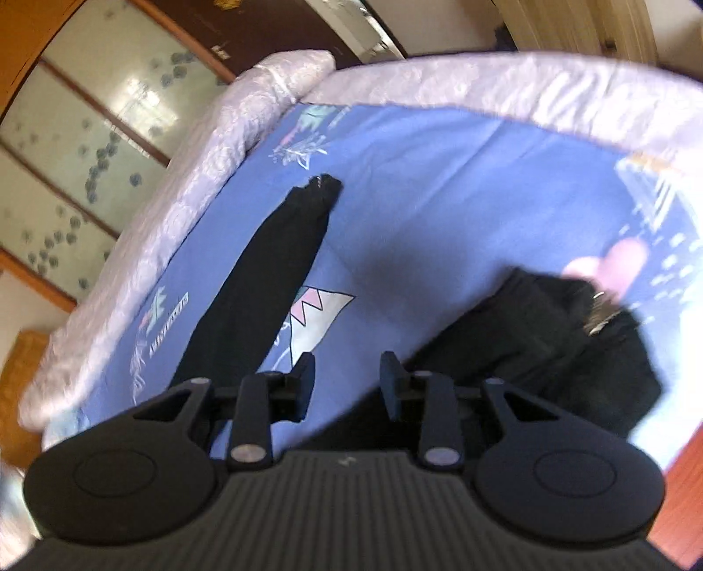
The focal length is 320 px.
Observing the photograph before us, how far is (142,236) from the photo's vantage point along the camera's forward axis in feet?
3.07

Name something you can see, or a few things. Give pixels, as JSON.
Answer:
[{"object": "pants", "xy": [264, 281]}]

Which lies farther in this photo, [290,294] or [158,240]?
[158,240]

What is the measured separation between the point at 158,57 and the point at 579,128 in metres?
2.67

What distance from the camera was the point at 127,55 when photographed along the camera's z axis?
156.4 cm

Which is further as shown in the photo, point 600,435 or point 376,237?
point 376,237

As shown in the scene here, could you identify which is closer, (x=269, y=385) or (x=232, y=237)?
(x=269, y=385)

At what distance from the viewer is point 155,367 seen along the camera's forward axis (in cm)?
53.6

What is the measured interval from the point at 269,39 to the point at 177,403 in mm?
2887

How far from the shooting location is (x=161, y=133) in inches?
78.78

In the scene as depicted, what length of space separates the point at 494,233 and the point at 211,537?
24.8 centimetres

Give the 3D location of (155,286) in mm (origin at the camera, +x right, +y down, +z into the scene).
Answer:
(-517, -9, 809)

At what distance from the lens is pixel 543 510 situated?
3.9 cm

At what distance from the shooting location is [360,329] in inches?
10.63

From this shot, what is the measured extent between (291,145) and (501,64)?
17.44 inches

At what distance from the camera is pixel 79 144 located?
5.557 ft

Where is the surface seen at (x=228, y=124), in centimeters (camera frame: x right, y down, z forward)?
(-31.5, -44.5, 78.3)

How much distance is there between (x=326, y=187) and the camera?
1.312ft
